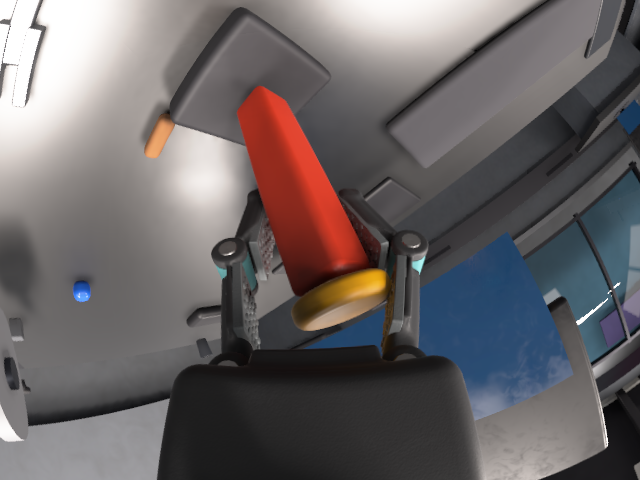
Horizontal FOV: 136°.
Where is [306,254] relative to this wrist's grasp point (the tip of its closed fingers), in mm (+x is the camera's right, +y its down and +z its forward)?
(-2, 16, -38)

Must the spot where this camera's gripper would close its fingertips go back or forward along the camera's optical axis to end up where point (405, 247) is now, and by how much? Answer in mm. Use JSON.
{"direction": "back", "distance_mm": 37}

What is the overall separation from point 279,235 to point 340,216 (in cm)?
2.6

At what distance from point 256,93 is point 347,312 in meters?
0.13

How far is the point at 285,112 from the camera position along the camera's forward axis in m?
0.14

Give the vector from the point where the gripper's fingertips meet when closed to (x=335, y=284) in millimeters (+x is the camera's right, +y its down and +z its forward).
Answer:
(8, 25, -52)

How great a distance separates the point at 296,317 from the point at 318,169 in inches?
2.76

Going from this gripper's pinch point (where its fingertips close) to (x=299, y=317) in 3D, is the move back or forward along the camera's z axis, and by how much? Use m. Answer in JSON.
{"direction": "back", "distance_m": 0.047}

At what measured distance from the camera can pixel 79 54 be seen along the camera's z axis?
0.287ft

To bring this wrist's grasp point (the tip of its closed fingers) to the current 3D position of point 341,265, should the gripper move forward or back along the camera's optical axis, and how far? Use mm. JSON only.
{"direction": "back", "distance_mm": 45}

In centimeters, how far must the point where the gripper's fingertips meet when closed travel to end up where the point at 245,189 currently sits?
18.8

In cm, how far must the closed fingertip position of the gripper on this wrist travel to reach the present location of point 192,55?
14.0

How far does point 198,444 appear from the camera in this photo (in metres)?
0.04

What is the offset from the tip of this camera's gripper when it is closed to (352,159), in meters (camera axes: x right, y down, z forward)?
(0.045, -0.095, 0.205)

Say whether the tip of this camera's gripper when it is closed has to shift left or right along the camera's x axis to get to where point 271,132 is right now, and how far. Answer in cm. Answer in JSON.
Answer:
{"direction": "left", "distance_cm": 2.1}

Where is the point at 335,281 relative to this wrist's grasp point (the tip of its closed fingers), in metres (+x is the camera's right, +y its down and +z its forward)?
(0.008, 0.024, -0.052)

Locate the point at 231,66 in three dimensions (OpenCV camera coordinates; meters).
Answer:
(-0.054, -0.107, 0.135)

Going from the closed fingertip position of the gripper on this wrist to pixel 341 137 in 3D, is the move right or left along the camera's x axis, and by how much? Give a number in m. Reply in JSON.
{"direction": "right", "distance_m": 0.027}

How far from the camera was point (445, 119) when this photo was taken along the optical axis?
0.31 m

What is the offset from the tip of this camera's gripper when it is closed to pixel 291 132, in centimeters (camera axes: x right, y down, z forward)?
(-1.2, -4.4, -0.6)
